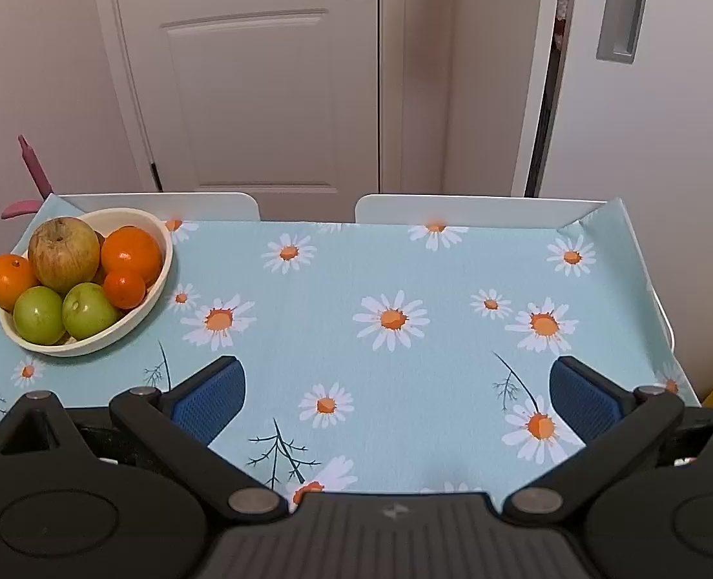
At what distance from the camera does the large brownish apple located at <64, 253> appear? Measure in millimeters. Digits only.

373

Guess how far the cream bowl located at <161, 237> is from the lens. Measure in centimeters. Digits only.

45.4

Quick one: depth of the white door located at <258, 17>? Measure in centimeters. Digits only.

112.0

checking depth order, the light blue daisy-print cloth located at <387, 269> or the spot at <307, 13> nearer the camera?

light blue daisy-print cloth located at <387, 269>

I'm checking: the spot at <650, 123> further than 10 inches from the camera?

yes

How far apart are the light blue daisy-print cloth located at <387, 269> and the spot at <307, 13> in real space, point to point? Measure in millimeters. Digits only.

967

